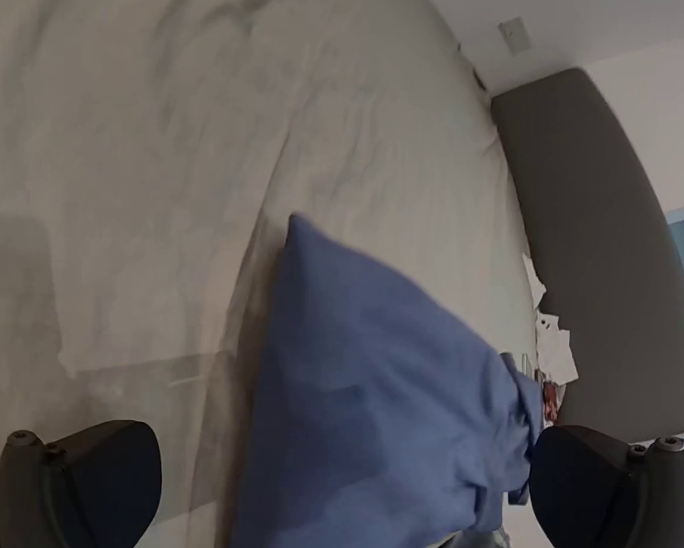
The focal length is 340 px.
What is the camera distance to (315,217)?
0.636 feet

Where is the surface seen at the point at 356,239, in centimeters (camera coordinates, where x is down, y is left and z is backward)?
(-2.3, -1.0, -22.4)

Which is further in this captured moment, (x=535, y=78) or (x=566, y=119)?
(x=535, y=78)

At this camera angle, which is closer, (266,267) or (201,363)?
(201,363)

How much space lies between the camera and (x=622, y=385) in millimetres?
702

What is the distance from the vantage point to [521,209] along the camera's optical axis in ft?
3.60

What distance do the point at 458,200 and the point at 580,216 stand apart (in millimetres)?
794

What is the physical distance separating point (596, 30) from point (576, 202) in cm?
85.8

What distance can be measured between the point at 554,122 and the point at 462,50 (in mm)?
500

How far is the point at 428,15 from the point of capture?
0.79 m

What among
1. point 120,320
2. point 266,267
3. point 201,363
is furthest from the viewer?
point 266,267

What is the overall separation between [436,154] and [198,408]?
41.3cm

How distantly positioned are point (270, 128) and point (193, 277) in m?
0.10

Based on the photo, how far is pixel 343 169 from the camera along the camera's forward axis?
23.0 centimetres

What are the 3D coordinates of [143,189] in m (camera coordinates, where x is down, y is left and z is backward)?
(-0.032, 0.077, -0.115)

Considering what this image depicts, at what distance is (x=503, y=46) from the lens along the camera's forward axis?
1135mm

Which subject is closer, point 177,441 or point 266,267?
point 177,441

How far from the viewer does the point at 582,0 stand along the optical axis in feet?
2.72

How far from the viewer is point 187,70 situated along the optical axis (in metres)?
0.14

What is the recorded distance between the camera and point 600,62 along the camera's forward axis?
106.0 cm

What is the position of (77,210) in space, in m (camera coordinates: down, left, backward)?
(-0.021, 0.091, -0.093)

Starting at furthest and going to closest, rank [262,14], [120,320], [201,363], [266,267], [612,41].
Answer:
[612,41], [262,14], [266,267], [201,363], [120,320]

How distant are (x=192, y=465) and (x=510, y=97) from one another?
1671 mm
